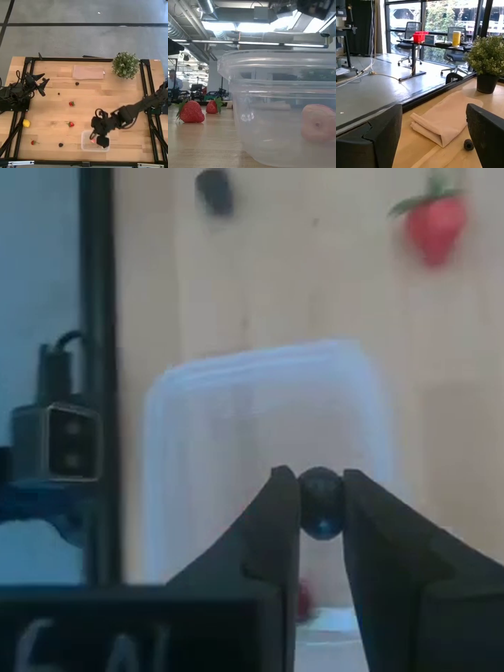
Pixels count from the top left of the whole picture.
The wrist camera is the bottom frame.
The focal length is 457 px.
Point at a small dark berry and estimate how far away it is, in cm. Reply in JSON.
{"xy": [321, 511], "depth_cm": 10.4}
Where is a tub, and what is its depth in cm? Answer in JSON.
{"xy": [256, 448], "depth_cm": 27.0}
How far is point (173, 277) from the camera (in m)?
0.303
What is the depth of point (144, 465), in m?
0.288
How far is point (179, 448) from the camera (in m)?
0.283
